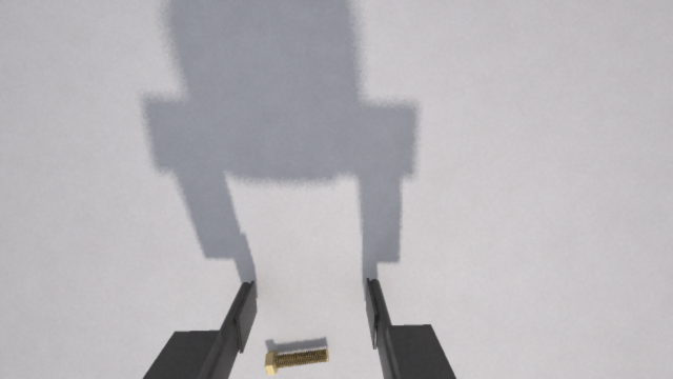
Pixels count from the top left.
The distance separating the bolt from the fingertips is 1.4 in.
My fingers reach the spot at pixel (x=219, y=98) once I move 1.4 in to the left, 3.4 in up and 0.3 in forward.
Distance from the fingertips to the spot at pixel (x=42, y=47): 5.7 in.
In gripper coordinates, the offset from the fingertips to the spot at pixel (x=100, y=31) is 3.0 in to the left, 4.3 in up and 0.4 in forward.
